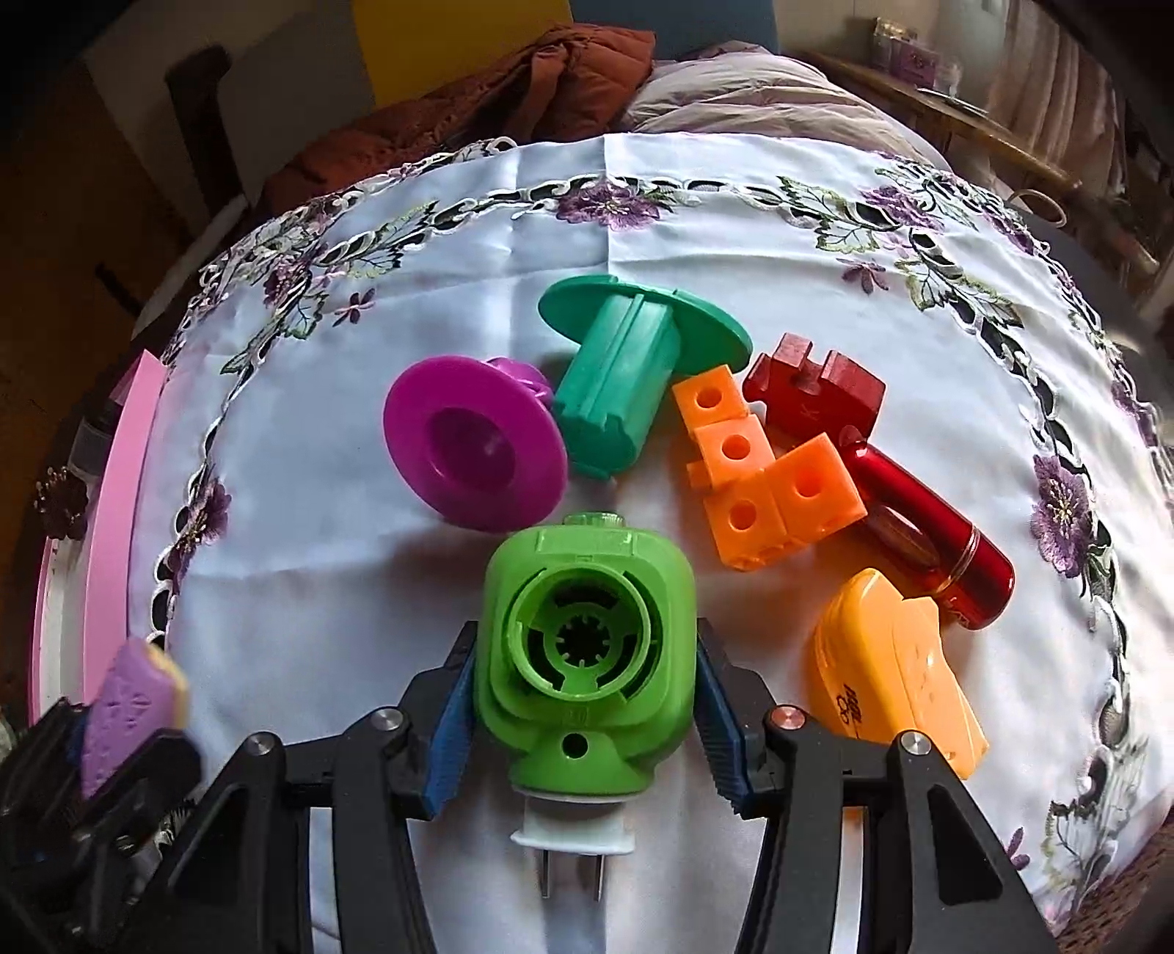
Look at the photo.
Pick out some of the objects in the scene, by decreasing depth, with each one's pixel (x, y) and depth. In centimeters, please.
- orange cube block: [713, 396]; 13.1 cm
- teal plastic plunger: [632, 337]; 12.4 cm
- red plastic block: [804, 399]; 12.3 cm
- orange cube block: [732, 450]; 12.2 cm
- magenta plastic spool: [480, 442]; 12.2 cm
- orange cube block: [748, 530]; 10.9 cm
- orange cube block: [816, 496]; 9.8 cm
- red lipstick tube: [941, 550]; 9.6 cm
- yellow plastic stapler: [880, 671]; 8.2 cm

